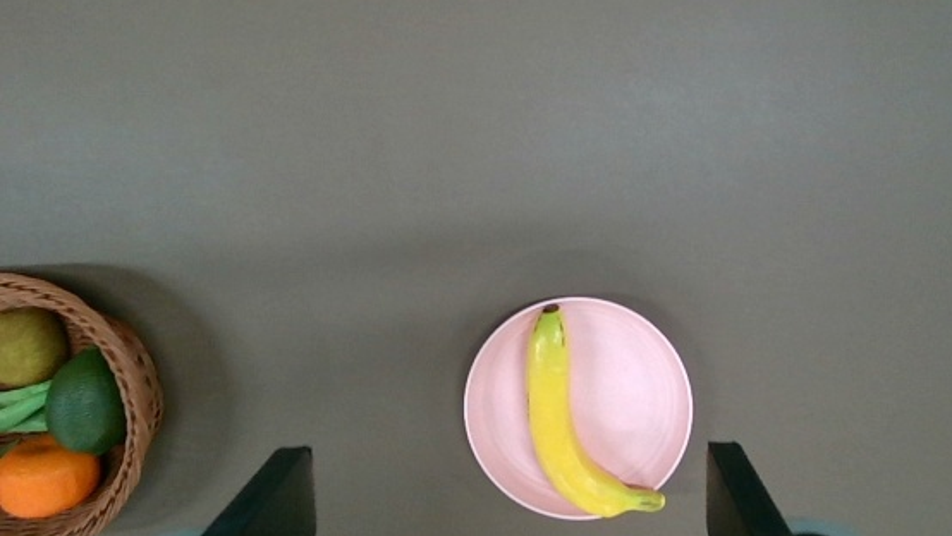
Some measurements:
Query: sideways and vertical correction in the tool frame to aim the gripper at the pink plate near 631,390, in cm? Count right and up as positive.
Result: [8.3, -14.5]
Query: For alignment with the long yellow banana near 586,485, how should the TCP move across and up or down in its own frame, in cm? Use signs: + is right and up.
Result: [4.2, -21.7]
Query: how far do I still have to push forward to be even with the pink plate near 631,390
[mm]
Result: 409
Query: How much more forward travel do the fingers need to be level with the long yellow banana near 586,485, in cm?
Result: 37.8
